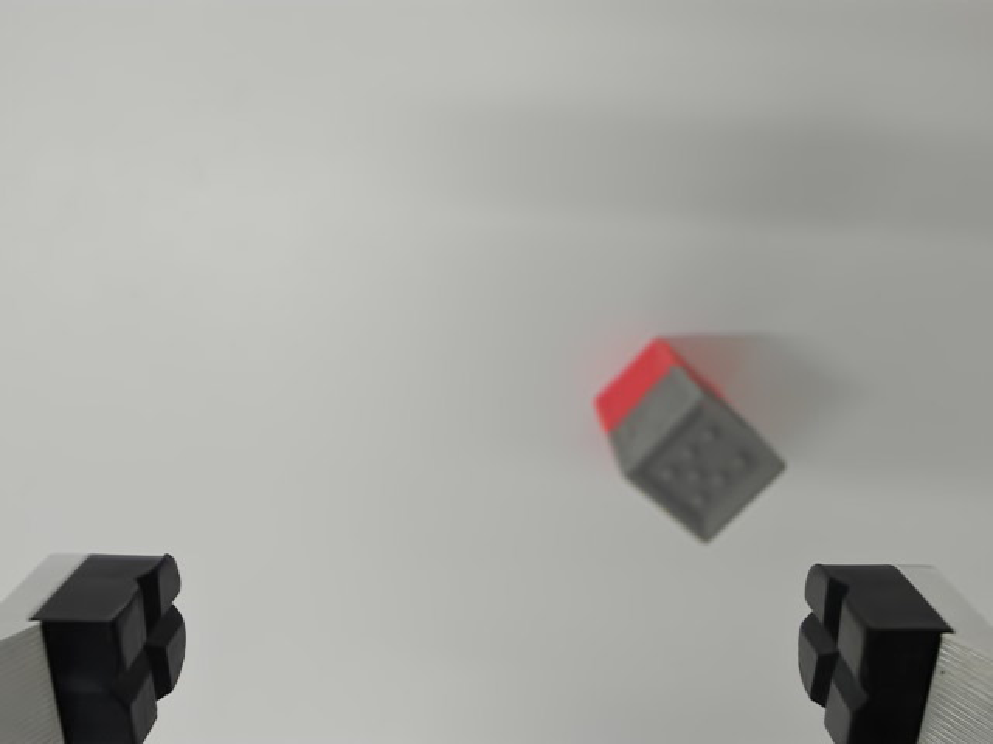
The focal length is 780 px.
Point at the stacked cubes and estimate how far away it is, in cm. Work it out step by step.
Location: (688, 442)
Opposite edges: (636, 486), (723, 400)
Span in pixels = √((723 - 636)² + (486 - 400)²) = 122 px
Real span ≈ 5.7 cm
Distance = focal length × real span / span in pixels = 780 × 5.7 / 122 = 36.4 cm
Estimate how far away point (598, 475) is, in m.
0.48
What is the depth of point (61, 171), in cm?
43.0
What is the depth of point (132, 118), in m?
0.42
